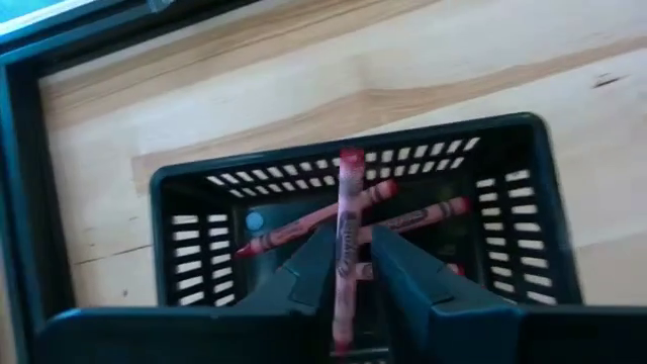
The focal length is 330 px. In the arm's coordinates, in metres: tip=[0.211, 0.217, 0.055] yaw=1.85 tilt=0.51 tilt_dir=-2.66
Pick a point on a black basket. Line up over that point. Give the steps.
Black basket: pixel (505, 136)
Going straight down, the gripper lands at: (359, 239)
Gap right in the image ≈ 0.058 m
Gap up in the image ≈ 0.039 m
Image right, in the arm's axes = (cos(yaw), sin(yaw)) = (cos(1.85), sin(1.85)) = (-0.276, 0.961)
Image up, in the arm's axes = (-sin(yaw), cos(yaw)) = (-0.961, -0.276)
Move = gap right × image right + gap up × image up = 0.058 × (-0.276, 0.961) + 0.039 × (-0.961, -0.276) = (-0.053, 0.045) m
New position = tip + move = (0.211, 0.217) + (-0.053, 0.045) = (0.158, 0.262) m
Distance to move = √((-0.053)² + 0.045²) = 0.070 m
Already lined up (within 0.02 m)? 0.070 ≥ 0.02, so no
